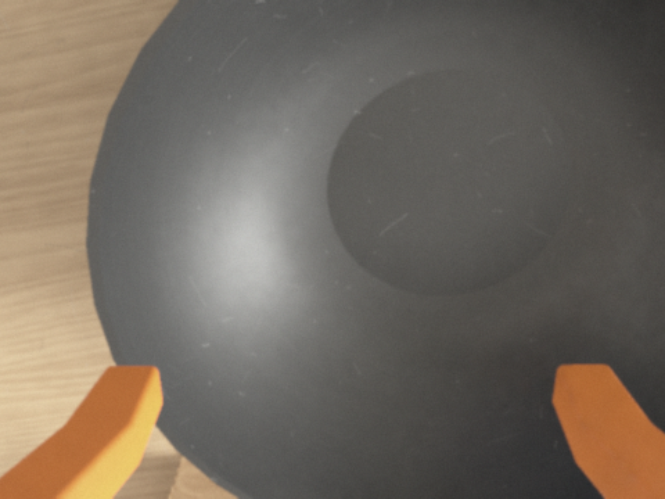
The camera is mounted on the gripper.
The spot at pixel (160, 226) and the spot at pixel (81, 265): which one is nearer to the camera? The spot at pixel (160, 226)
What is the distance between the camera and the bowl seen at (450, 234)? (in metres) Around 0.248 metres
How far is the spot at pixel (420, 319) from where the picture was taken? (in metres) Around 0.262 metres
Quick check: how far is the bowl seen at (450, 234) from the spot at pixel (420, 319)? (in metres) Around 0.034 metres
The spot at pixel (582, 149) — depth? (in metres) Around 0.233 metres
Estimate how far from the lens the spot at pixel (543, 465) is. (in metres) Around 0.243 metres
